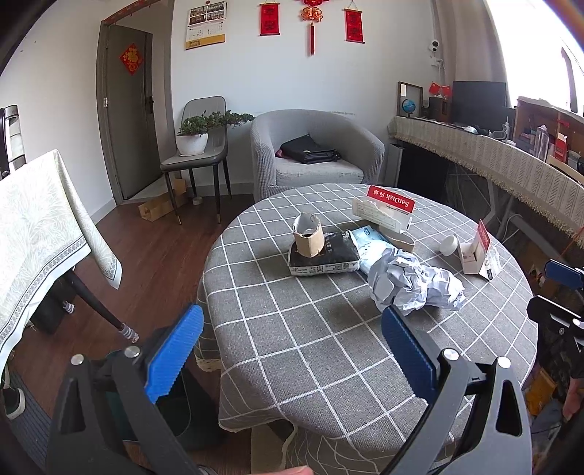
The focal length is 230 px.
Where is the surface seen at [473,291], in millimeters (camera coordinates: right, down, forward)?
(224, 60, 201)

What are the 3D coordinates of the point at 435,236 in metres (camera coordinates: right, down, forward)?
(0.231, -0.008, 0.302)

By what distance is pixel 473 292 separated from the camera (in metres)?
0.199

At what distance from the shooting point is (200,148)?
1.293m

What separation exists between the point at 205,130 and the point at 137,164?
1.534 metres

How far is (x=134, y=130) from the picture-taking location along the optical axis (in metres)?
1.839

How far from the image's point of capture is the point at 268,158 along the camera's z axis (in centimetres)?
100.8

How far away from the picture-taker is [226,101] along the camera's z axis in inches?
54.74

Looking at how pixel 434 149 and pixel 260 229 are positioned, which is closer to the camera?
pixel 260 229

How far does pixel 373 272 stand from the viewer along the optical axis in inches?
7.53

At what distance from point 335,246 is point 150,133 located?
2.907 meters

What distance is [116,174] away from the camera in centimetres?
170.9

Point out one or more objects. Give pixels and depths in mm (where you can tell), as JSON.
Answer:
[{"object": "dark bin", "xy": [175, 413], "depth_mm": 454}, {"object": "grey armchair", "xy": [319, 173], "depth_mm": 1101}, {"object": "crumpled white paper wad", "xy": [416, 283], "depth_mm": 154}, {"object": "pale cloth", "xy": [37, 227]}, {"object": "cardboard tape core", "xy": [308, 235]}, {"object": "cluttered sideboard", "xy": [492, 156]}]

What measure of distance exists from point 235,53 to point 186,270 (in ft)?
5.025

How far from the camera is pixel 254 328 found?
179 millimetres

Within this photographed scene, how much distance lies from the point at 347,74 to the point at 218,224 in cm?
143.9

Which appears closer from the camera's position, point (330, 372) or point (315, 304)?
point (330, 372)

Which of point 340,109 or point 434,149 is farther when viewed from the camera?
point 340,109
